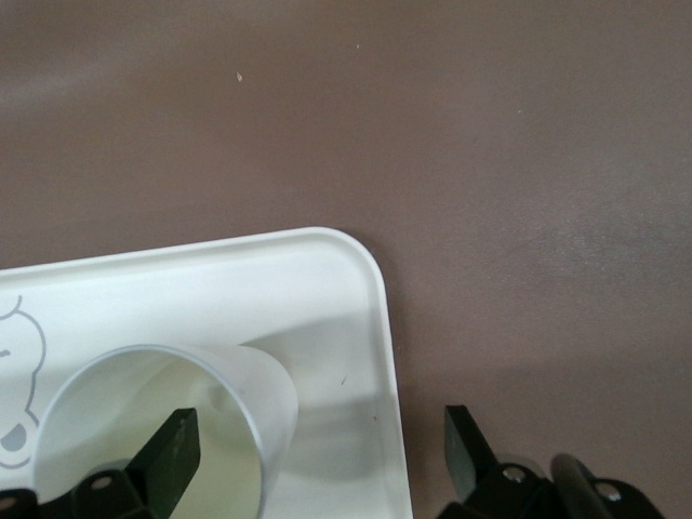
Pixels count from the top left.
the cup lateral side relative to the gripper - Left
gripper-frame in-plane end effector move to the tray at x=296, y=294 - 1.4 centimetres to the left; 3.8 centimetres up
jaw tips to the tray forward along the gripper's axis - 4.9 centimetres
